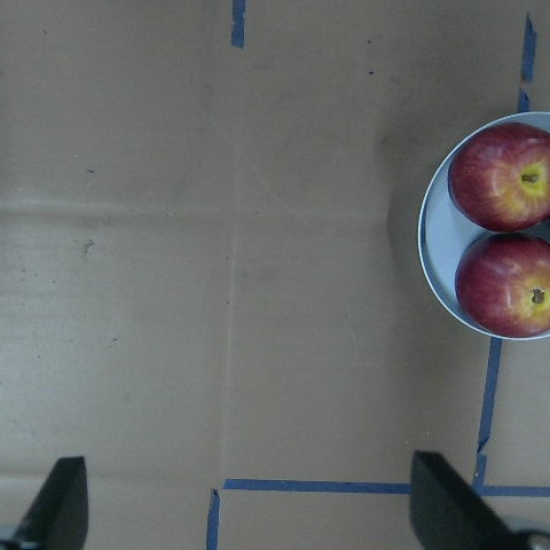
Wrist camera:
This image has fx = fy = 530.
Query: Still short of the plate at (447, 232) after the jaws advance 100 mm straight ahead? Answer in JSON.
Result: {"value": true}
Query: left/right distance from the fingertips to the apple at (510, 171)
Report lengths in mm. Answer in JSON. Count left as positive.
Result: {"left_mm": -196}
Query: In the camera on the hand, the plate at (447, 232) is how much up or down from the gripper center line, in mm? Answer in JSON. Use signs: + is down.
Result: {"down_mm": -65}
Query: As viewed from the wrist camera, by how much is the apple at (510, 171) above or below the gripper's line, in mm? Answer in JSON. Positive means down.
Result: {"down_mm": -109}
